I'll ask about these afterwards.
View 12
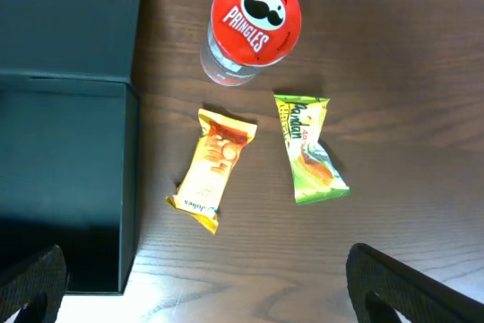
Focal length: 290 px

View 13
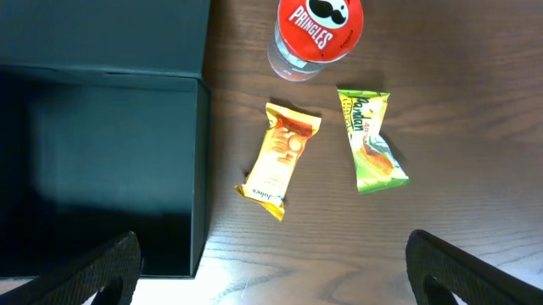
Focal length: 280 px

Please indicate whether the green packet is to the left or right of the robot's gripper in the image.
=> Right.
